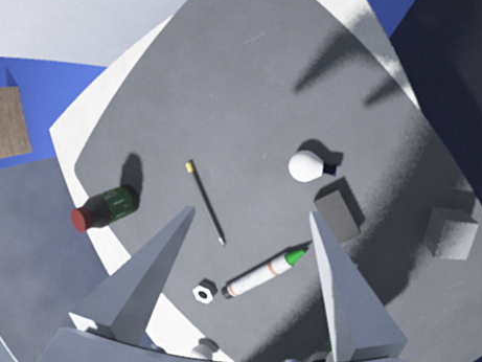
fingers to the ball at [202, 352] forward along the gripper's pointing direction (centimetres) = 9.6
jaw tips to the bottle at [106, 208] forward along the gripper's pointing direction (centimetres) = 10.8
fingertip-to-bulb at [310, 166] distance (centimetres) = 10.7
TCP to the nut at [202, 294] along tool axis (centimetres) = 12.6
